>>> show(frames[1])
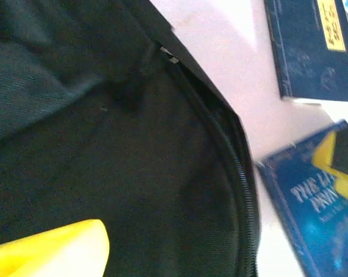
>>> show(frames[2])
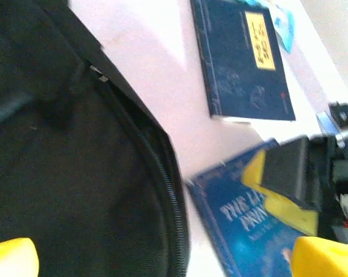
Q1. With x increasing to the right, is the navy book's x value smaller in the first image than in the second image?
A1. No.

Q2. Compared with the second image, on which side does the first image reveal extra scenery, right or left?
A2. Left.

